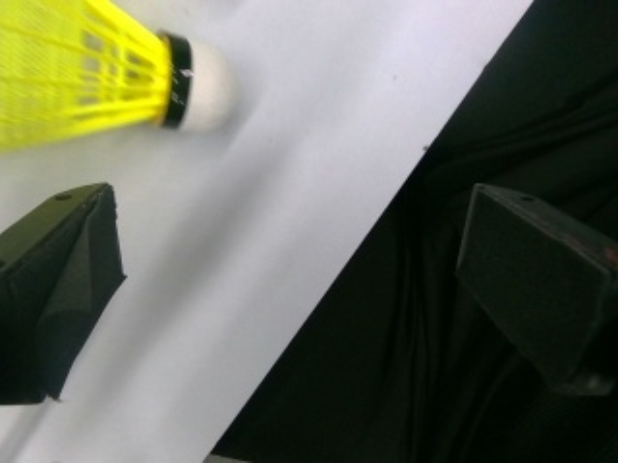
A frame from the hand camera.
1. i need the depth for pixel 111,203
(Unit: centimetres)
It's about 9.2 centimetres away.
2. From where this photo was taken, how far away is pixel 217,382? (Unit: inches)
The depth is 7.0 inches.
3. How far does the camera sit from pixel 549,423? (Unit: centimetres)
Close to 27.5 centimetres.
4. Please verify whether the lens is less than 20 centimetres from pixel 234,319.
Yes
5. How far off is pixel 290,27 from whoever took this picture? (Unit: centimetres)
That's 14.0 centimetres.
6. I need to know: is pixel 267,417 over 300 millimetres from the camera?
No
